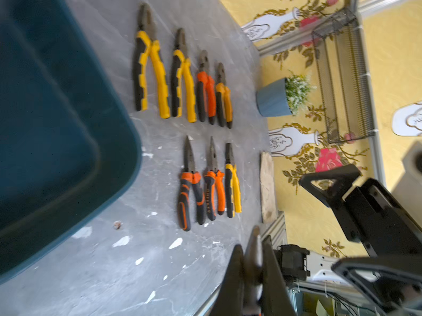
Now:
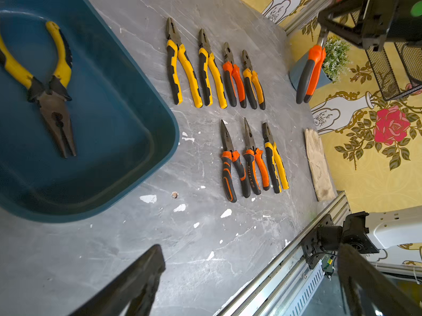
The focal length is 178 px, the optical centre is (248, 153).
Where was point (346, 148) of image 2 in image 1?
[291, 174]
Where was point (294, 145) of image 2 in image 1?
[251, 167]
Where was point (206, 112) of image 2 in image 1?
[170, 124]
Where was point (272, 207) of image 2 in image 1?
[223, 232]
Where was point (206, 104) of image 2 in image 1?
[173, 115]
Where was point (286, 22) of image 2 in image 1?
[261, 43]
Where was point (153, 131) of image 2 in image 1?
[103, 144]
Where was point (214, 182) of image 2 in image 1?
[168, 206]
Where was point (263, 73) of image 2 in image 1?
[234, 90]
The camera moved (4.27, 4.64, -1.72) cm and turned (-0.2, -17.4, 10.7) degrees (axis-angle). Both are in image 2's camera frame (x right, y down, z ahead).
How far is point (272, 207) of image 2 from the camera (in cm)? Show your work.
Same point in image 1: (223, 232)
Lens distortion: small, but non-square pixels can throw off triangulation
Depth ≈ 43.0 cm
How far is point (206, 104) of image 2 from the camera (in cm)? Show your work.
Same point in image 1: (173, 115)
Lens distortion: small
With the camera's turn undone = (173, 115) rotated by (0.2, 17.4, -10.7) degrees = (226, 126)
Shift in y = 126 - 104 = 22 px
Pixels from centre = 126 - 153 = -27 px
Depth = (focal length · move down - pixels from centre · move ahead) / shift = (178 · 4.64 - (-27) · (-1.72)) / 22 = (825.92 - 46.44) / 22 = 779.48 / 22 = 35.4 cm
